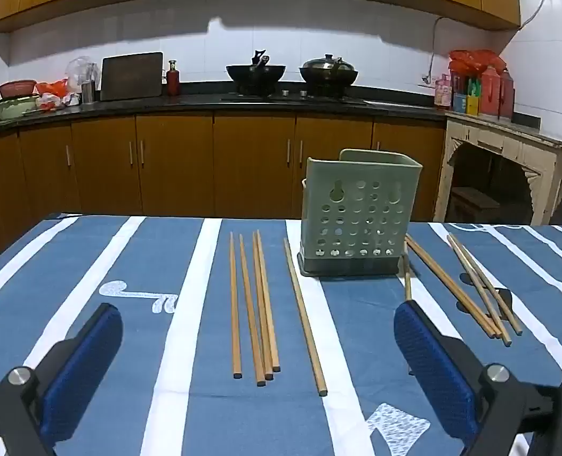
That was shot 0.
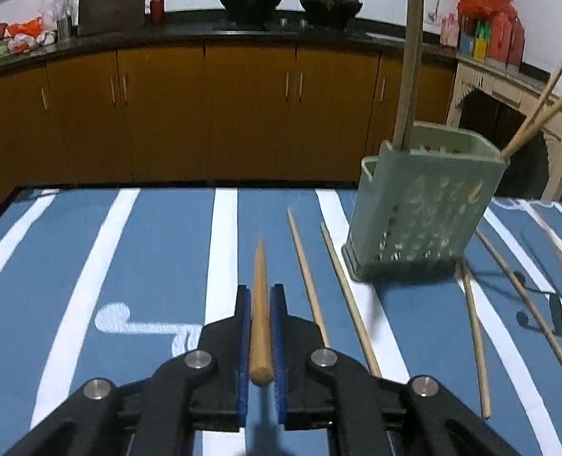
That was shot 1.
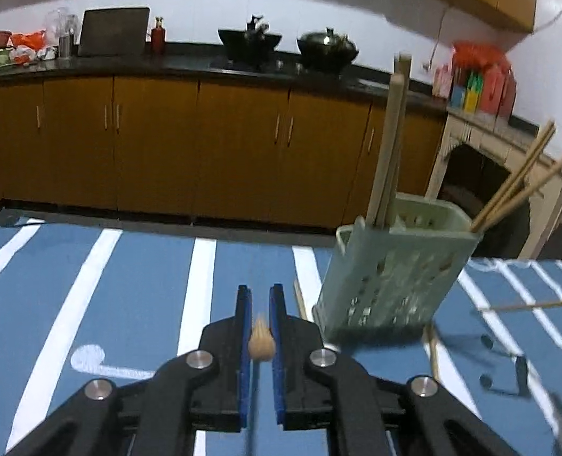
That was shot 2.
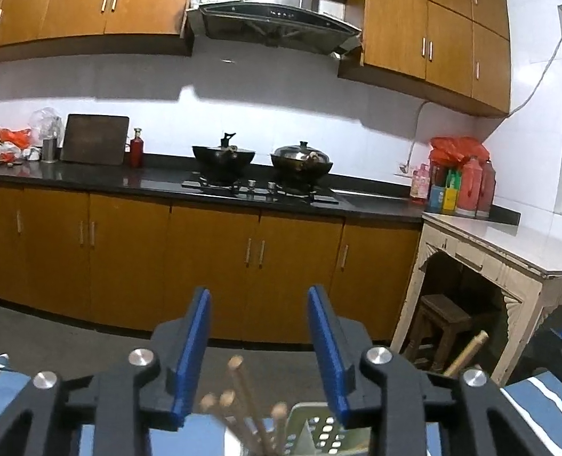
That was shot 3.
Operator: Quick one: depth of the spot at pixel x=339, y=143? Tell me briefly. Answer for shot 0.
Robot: 153 cm from the camera.
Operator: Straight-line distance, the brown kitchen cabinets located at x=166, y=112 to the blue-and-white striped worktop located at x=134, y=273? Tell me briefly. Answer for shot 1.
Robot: Roughly 122 cm.
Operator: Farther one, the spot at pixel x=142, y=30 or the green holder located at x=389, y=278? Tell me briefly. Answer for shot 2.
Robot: The spot at pixel x=142, y=30.
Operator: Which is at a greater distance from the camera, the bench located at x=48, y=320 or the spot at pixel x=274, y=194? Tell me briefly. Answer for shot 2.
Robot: The spot at pixel x=274, y=194, I'd say.
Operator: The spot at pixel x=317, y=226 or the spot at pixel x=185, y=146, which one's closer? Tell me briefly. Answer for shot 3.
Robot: The spot at pixel x=317, y=226, by the look of it.
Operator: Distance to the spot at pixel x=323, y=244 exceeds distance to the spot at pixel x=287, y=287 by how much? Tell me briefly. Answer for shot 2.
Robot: Close to 128 cm.
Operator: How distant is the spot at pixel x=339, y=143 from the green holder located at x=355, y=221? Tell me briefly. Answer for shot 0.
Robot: Approximately 124 cm.
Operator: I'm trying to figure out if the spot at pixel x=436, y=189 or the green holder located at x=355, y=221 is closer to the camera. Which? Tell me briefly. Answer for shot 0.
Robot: The green holder located at x=355, y=221 sits closer.
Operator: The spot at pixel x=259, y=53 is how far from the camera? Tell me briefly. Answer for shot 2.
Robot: It's about 140 cm away.
